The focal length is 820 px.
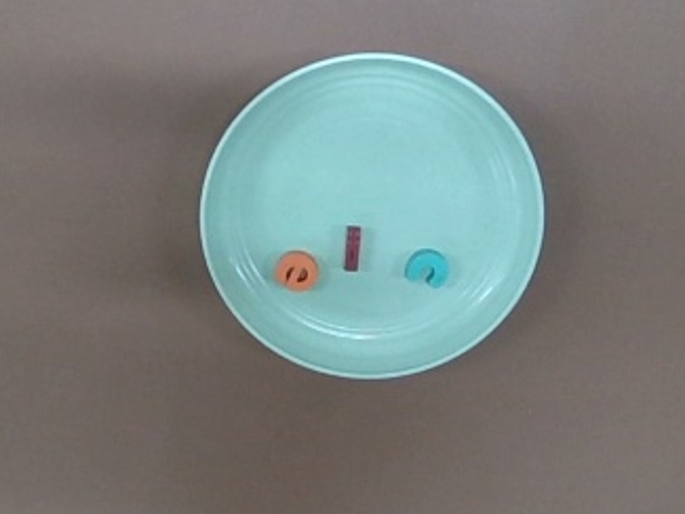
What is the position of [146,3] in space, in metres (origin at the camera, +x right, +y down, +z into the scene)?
(-0.112, -0.145, 0.454)

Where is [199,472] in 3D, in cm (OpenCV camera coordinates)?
(-10.0, 14.9, 56.1)

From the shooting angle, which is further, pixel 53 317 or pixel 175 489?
pixel 175 489

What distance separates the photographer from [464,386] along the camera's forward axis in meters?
0.542

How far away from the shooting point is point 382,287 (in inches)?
20.20

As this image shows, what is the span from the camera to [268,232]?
49.8 cm

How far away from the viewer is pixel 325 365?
0.508 meters

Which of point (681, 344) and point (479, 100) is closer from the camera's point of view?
point (479, 100)

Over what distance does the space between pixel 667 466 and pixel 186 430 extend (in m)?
0.319

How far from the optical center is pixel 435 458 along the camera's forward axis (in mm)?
560

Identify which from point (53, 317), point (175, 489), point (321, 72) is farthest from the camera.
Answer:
point (175, 489)

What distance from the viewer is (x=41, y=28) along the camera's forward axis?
0.457 metres

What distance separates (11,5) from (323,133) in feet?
0.644

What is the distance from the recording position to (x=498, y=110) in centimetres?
45.4

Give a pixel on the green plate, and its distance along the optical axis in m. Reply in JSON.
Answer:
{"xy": [376, 127], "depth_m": 0.479}

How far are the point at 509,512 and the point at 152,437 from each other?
249mm

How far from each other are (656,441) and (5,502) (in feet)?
1.475

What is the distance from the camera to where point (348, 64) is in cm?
45.2
